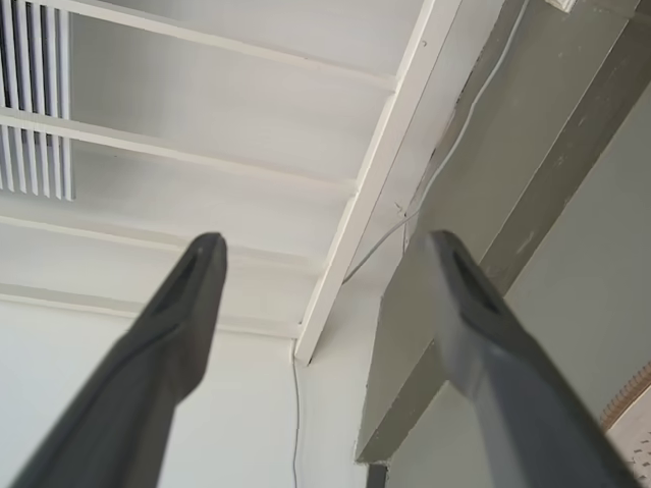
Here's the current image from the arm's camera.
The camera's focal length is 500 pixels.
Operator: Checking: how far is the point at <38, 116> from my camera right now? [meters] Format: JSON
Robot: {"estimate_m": 0.731}
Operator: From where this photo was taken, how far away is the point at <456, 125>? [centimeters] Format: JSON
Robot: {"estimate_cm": 93.9}
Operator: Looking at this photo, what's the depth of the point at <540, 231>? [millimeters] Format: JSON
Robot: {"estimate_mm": 750}
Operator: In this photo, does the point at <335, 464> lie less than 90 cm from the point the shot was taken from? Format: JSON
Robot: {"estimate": false}
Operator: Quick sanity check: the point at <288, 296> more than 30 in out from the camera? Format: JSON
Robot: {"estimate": true}
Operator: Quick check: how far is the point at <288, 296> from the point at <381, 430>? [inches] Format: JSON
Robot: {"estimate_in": 13.3}
